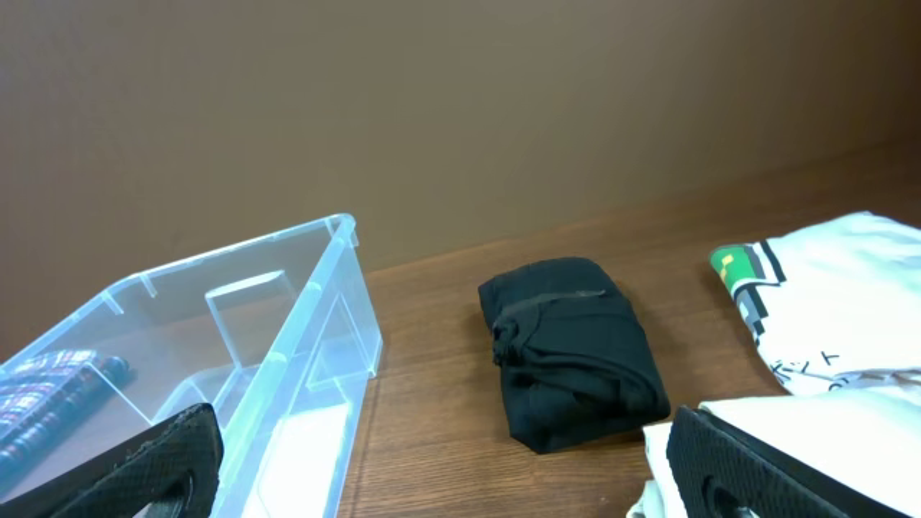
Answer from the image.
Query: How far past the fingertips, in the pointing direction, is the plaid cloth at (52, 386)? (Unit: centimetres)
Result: Approx. 22.0 cm
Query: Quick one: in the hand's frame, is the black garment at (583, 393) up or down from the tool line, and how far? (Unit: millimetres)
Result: Down: 124 mm
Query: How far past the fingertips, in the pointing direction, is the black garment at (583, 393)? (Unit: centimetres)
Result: Approx. 15.4 cm
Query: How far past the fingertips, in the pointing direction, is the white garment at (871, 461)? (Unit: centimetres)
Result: Approx. 8.1 cm
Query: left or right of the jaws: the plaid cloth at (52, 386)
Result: Left
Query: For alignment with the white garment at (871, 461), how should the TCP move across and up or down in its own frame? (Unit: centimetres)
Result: Right: 18.6 cm and down: 9.8 cm
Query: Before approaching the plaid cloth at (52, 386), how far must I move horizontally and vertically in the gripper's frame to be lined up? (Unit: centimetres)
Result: Left: 32.5 cm and down: 17.7 cm
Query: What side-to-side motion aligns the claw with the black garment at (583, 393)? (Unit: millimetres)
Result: Right: 77 mm
